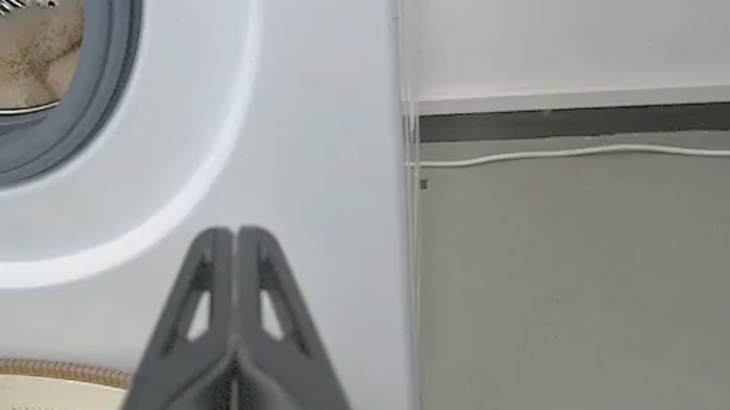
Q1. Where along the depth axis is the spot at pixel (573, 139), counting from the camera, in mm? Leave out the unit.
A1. 993

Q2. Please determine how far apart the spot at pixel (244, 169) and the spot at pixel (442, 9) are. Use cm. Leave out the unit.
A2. 57.6

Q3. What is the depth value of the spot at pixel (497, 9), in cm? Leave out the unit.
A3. 90.1

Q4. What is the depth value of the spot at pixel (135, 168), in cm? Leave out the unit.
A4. 42.9

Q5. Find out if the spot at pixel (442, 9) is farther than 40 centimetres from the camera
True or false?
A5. True

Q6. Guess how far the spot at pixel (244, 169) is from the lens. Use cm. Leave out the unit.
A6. 39.9

